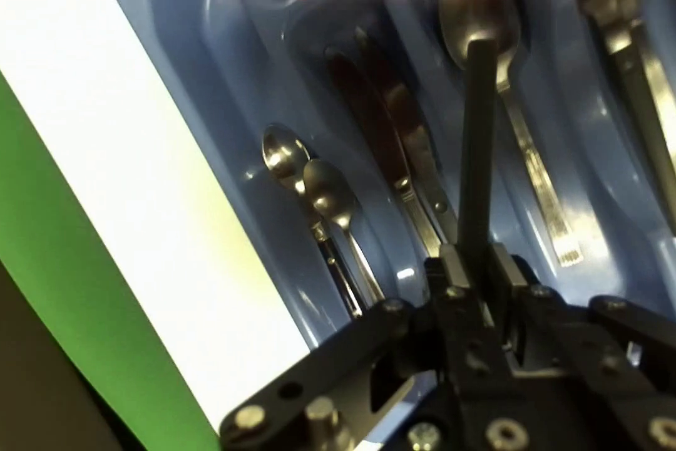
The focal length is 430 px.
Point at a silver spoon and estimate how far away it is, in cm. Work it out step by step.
Location: (477, 150)
Edge pixels: (461, 158), (491, 160)
Apparent span = √((491 - 461)² + (160 - 158)²) = 30 px
True span ≈ 1.1 cm
Depth = focal length · true span / apparent span = 430 · 1.1 / 30 = 15.8 cm
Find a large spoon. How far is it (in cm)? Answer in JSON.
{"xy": [528, 150], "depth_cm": 25.3}
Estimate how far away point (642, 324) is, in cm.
11.2
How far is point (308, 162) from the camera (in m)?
0.281
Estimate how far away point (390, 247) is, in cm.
29.1
